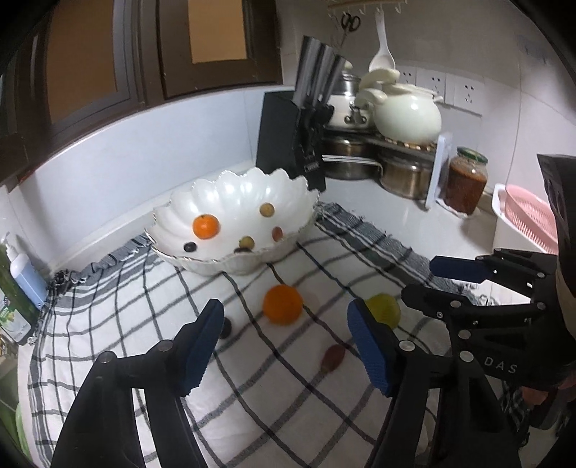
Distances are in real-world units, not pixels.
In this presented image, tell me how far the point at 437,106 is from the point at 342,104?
269mm

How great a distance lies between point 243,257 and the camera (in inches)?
9.56

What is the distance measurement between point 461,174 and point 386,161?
7.17 inches

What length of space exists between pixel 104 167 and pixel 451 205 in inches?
29.70

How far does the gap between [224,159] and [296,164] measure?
7.69 inches

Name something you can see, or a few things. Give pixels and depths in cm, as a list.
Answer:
- small reddish-brown fruit [333, 357]: 19.4 cm

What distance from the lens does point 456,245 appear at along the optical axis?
1.060 feet

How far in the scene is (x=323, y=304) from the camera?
0.260 m

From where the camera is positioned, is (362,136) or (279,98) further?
(362,136)

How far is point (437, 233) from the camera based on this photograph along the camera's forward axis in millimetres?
352

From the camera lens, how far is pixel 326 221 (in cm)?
39.8

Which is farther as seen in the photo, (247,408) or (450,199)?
(450,199)

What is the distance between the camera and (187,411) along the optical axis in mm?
159

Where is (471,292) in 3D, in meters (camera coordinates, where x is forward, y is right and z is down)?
(0.232, 0.271, 0.070)

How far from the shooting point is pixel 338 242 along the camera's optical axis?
0.350 meters

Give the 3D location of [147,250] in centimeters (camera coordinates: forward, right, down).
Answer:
(36.7, -26.5, 1.2)

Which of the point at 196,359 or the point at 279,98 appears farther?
the point at 279,98

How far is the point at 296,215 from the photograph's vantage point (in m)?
0.371
